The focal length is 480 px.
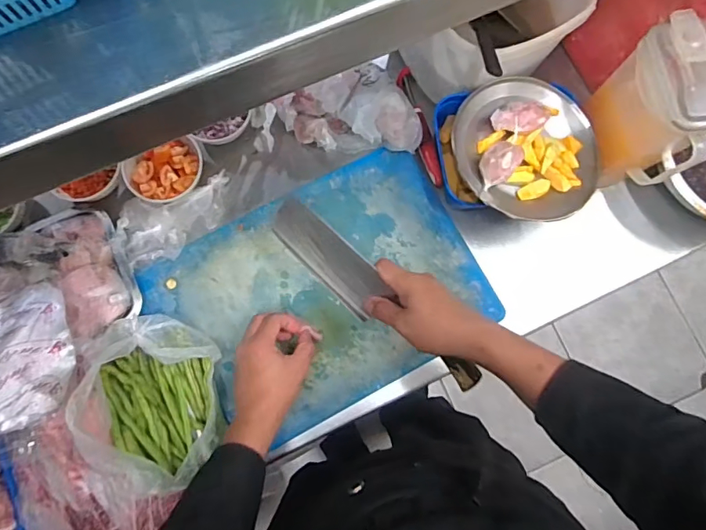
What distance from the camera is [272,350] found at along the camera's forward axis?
1.901 ft

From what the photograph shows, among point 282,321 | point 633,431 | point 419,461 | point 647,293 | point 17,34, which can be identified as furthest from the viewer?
point 647,293

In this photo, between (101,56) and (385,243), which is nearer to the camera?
(101,56)

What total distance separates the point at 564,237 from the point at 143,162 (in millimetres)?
623

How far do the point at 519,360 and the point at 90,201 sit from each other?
1.970ft

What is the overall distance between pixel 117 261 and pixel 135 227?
5.5cm

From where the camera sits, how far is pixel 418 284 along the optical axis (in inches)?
19.85

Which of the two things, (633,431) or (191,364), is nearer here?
(633,431)

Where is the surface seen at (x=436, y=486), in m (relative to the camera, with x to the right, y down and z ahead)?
(0.070, 0.186, 0.418)

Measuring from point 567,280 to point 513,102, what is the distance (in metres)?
0.267

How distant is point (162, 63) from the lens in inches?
9.75

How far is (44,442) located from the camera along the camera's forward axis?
0.547m

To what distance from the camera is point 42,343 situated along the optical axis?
0.513 metres

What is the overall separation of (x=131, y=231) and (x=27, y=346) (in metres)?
0.217

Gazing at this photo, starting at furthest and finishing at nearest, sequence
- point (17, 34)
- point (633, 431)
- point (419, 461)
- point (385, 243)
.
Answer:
point (385, 243) → point (419, 461) → point (633, 431) → point (17, 34)

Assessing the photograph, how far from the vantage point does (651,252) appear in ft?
2.435

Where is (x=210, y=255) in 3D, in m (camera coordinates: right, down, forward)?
(-0.202, -0.014, 0.673)

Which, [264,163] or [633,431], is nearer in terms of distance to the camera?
[633,431]

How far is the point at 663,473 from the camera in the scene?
388 mm

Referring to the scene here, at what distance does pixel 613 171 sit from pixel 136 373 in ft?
2.297

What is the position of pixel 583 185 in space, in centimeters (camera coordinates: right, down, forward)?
(30.6, -10.6, 66.0)

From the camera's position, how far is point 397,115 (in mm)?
671

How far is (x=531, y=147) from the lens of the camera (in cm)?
65.9
